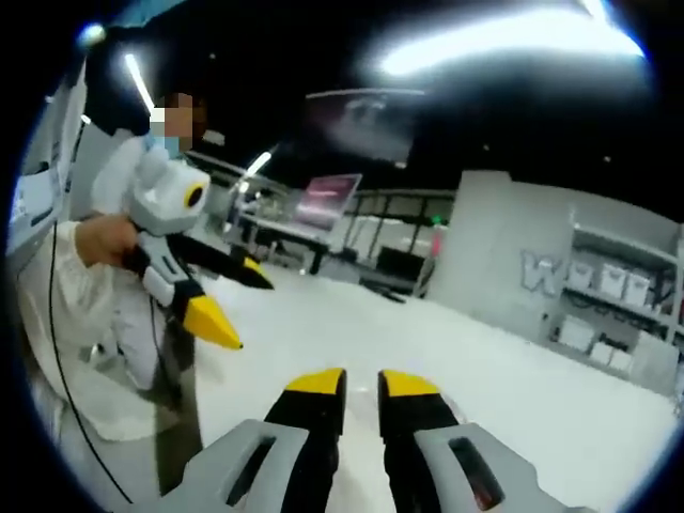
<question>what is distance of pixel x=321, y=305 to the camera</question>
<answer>46.5 centimetres</answer>
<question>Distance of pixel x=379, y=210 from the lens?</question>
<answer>482.7 centimetres</answer>
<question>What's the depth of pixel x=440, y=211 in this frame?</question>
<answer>386.3 centimetres</answer>
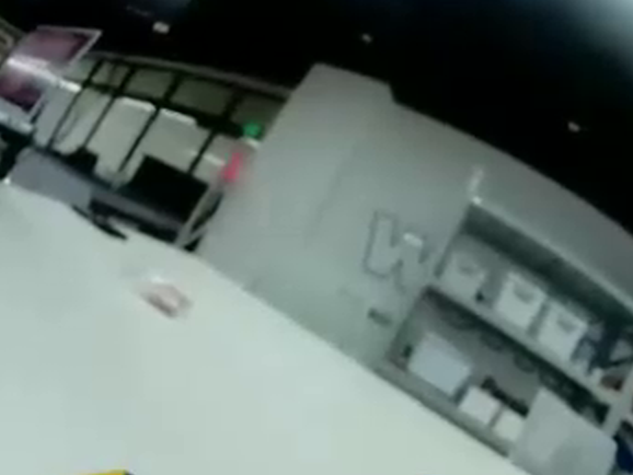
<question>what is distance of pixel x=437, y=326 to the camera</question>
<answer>267.9 centimetres</answer>
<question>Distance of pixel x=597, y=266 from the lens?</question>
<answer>248.0 centimetres</answer>
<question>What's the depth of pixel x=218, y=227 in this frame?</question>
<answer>309.9 centimetres</answer>
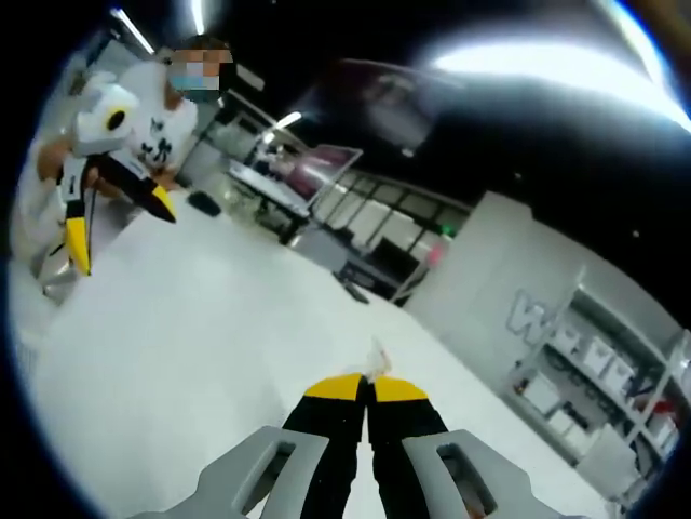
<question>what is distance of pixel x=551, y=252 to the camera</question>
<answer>206.7 centimetres</answer>
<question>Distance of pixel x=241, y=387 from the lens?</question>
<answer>17.3 centimetres</answer>
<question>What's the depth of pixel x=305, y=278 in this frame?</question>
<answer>58.9 centimetres</answer>
